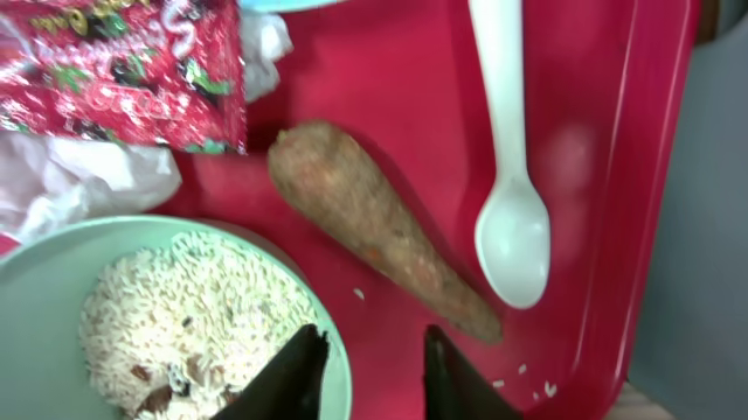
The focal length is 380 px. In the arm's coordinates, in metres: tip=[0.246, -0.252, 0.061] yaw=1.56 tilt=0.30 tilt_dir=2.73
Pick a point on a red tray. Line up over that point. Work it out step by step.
Red tray: pixel (351, 104)
Going straight down, the gripper lands at: (353, 260)
Offset right in the picture ~ -0.001 m
Offset up in the picture ~ 0.064 m
Picture right, in the arm's axes = (cos(yaw), sin(yaw)) = (cos(1.56), sin(1.56)) = (0.011, 1.000)
Picture up, in the arm's axes = (-sin(yaw), cos(yaw)) = (-1.000, 0.011)
Move = offset right * picture right + offset up * picture up = -0.001 * (0.011, 1.000) + 0.064 * (-1.000, 0.011) = (-0.064, 0.000) m
Target = tip + move = (0.246, -0.252) + (-0.064, 0.000) = (0.182, -0.252) m
Distance to move = sqrt((-0.064)**2 + 0.000**2) = 0.064 m
Already lined up (within 0.02 m)? 0.064 >= 0.02, so no
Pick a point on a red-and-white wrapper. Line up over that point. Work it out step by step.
Red-and-white wrapper: pixel (129, 69)
Going straight down, the gripper lands at: (353, 260)
Offset right in the picture ~ -0.071 m
Offset up in the picture ~ 0.071 m
Picture right, in the arm's axes = (cos(yaw), sin(yaw)) = (cos(1.56), sin(1.56)) = (0.011, 1.000)
Picture up, in the arm's axes = (-sin(yaw), cos(yaw)) = (-1.000, 0.011)
Move = offset right * picture right + offset up * picture up = -0.071 * (0.011, 1.000) + 0.071 * (-1.000, 0.011) = (-0.072, -0.070) m
Target = tip + move = (0.246, -0.252) + (-0.072, -0.070) = (0.174, -0.322) m
Distance to move = sqrt((-0.072)**2 + (-0.070)**2) = 0.100 m
Already lined up (within 0.02 m)? 0.100 >= 0.02, so no
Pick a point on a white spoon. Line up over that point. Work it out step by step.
White spoon: pixel (511, 175)
Going straight down, the gripper lands at: (353, 260)
Offset right in the picture ~ 0.063 m
Offset up in the picture ~ 0.037 m
Picture right, in the arm's axes = (cos(yaw), sin(yaw)) = (cos(1.56), sin(1.56)) = (0.011, 1.000)
Picture up, in the arm's axes = (-sin(yaw), cos(yaw)) = (-1.000, 0.011)
Move = offset right * picture right + offset up * picture up = 0.063 * (0.011, 1.000) + 0.037 * (-1.000, 0.011) = (-0.036, 0.063) m
Target = tip + move = (0.246, -0.252) + (-0.036, 0.063) = (0.210, -0.189) m
Distance to move = sqrt((-0.036)**2 + 0.063**2) = 0.073 m
Already lined up (within 0.02 m)? 0.073 >= 0.02, so no
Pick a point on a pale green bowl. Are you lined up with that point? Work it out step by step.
Pale green bowl: pixel (70, 250)
Going straight down, the gripper lands at: (353, 260)
Offset right in the picture ~ -0.098 m
Offset up in the picture ~ 0.013 m
Picture right, in the arm's axes = (cos(yaw), sin(yaw)) = (cos(1.56), sin(1.56)) = (0.011, 1.000)
Picture up, in the arm's axes = (-sin(yaw), cos(yaw)) = (-1.000, 0.011)
Move = offset right * picture right + offset up * picture up = -0.098 * (0.011, 1.000) + 0.013 * (-1.000, 0.011) = (-0.014, -0.098) m
Target = tip + move = (0.246, -0.252) + (-0.014, -0.098) = (0.232, -0.350) m
Distance to move = sqrt((-0.014)**2 + (-0.098)**2) = 0.099 m
Lined up (within 0.02 m)? 0.099 >= 0.02, so no
